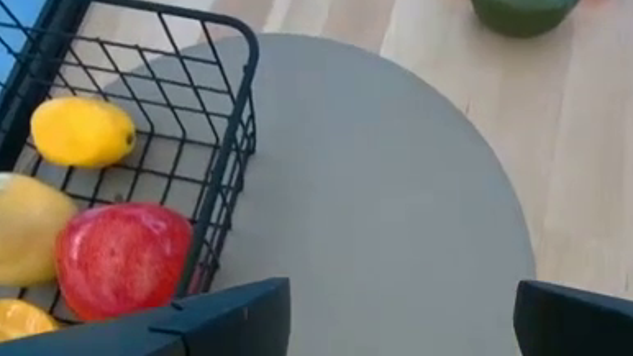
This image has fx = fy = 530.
**Question:** Can you estimate how wide the yellow lemon at pixel x=82, y=128 actually is? Tell me briefly.
**Answer:** Maybe 1.8 in.

**Question:** Between the red apple at pixel x=122, y=243 and the yellow lemon at pixel x=82, y=128, how far is it? Tell me briefly.
**Answer:** Estimated: 3.9 in.

**Question:** depth of the red apple
Tell me briefly.
**Answer:** Approximately 12.0 in.

